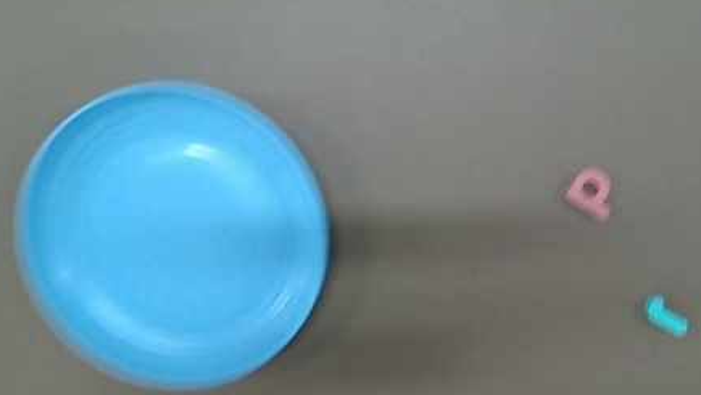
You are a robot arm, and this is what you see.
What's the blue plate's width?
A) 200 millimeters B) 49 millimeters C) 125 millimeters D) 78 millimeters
A)

